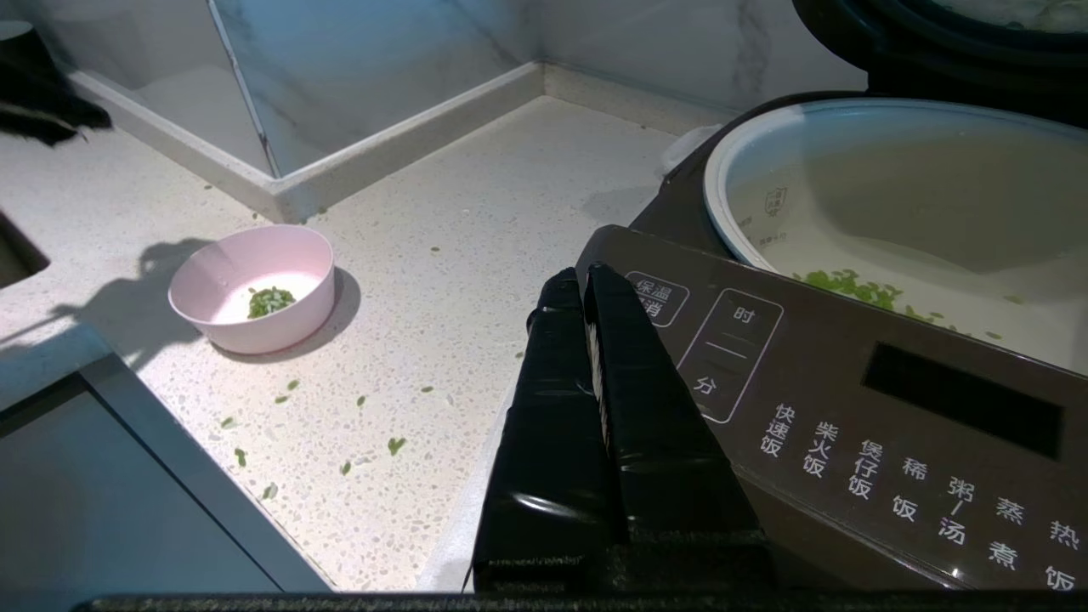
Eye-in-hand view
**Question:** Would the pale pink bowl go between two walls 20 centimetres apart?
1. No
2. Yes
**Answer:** 2

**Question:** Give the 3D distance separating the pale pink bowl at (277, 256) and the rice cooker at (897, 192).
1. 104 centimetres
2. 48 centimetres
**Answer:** 2

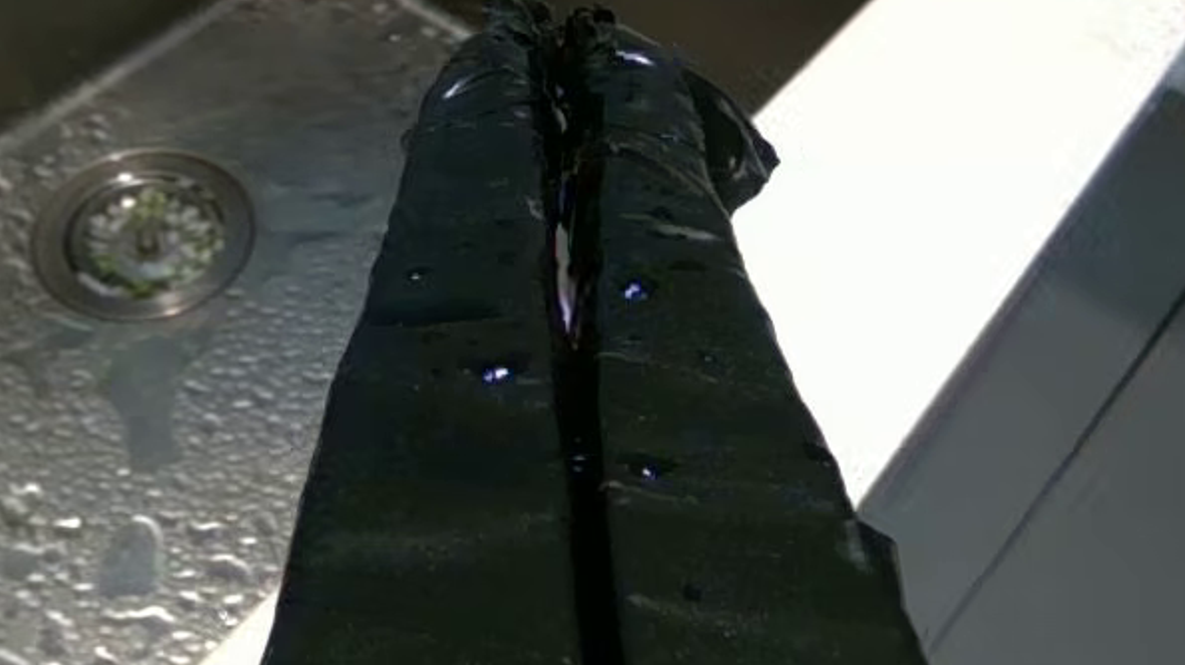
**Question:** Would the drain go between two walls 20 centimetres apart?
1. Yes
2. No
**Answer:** 1

